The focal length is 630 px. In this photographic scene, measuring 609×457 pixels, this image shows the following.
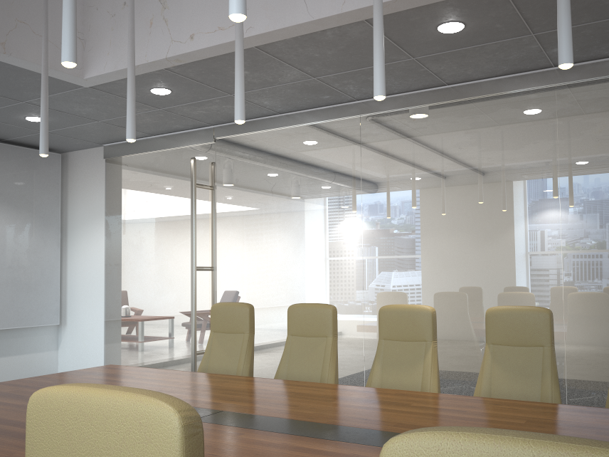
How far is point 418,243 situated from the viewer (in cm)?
641

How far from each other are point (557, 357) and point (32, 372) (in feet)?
22.8

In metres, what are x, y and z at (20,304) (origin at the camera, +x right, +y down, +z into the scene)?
(-3.84, 1.03, 8.56)

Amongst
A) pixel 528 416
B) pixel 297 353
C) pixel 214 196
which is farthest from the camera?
pixel 214 196

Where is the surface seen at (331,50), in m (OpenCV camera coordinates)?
(0.23, -1.49, 5.30)

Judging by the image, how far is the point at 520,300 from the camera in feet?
19.2

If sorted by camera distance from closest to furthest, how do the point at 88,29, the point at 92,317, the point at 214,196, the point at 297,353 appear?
1. the point at 297,353
2. the point at 88,29
3. the point at 214,196
4. the point at 92,317

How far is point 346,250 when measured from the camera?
22.4 ft

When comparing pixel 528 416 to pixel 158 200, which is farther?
pixel 158 200

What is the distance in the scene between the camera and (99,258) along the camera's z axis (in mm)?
8902

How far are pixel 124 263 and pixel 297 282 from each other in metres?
2.77

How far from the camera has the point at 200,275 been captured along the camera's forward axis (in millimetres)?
7881

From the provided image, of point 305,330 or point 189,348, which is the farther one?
point 189,348

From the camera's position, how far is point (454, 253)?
6.21 meters

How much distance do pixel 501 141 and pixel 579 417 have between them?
3438 mm

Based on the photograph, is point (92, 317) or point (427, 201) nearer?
point (427, 201)

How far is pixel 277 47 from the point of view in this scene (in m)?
5.22

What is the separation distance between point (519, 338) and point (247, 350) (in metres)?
2.21

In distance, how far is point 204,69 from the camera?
226 inches

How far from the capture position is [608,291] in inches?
215

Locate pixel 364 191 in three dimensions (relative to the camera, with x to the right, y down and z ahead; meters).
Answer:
(0.64, -0.40, 6.77)

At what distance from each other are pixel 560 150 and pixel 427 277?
173 centimetres

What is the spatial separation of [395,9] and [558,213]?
8.25 feet
